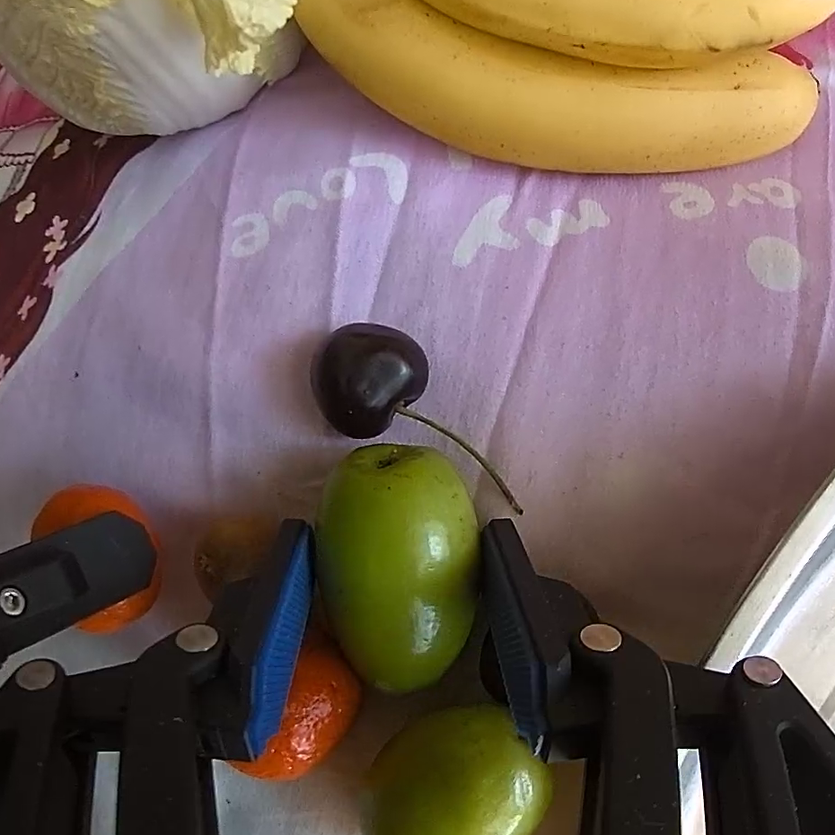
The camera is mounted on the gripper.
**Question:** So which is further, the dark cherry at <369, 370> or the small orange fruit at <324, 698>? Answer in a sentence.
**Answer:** The dark cherry, it's more distant.

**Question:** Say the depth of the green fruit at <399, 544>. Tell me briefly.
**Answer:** Roughly 0.103 m.

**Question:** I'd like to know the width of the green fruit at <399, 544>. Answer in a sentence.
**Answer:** I'd estimate 0.033 m.

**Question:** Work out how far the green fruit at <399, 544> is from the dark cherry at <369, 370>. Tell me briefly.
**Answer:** Approximately 0.041 m.

